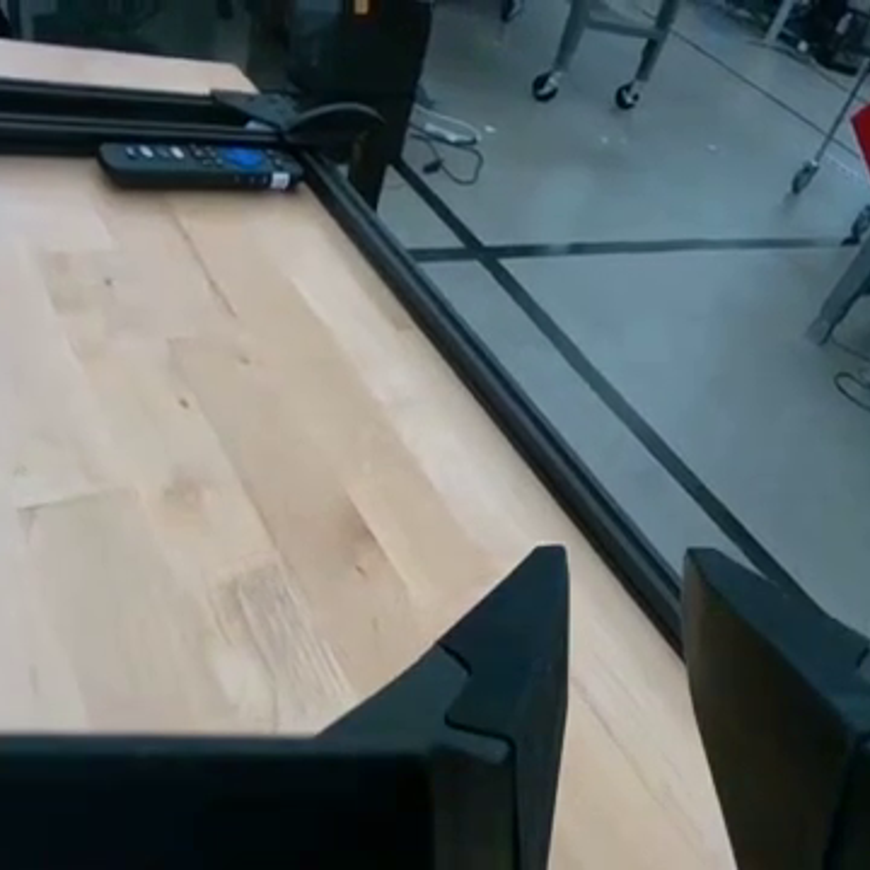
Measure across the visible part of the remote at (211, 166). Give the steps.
Actual size ≈ 13.6 cm
Endpoints: (102, 163), (300, 169)
Size in pixels = √((300 − 102)² + (169 − 163)²) = 198 px
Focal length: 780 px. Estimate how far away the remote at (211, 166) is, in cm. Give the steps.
Depth = focal length × actual size ÷ size in pixels = 780 × 13.6 ÷ 198 = 53.6 cm
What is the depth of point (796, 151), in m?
4.486
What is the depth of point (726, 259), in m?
3.031
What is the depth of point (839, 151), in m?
4.679
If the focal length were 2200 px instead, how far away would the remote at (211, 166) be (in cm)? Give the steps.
Depth = focal length × actual size ÷ size in pixels = 2200 × 13.6 ÷ 198 = 151.1 cm
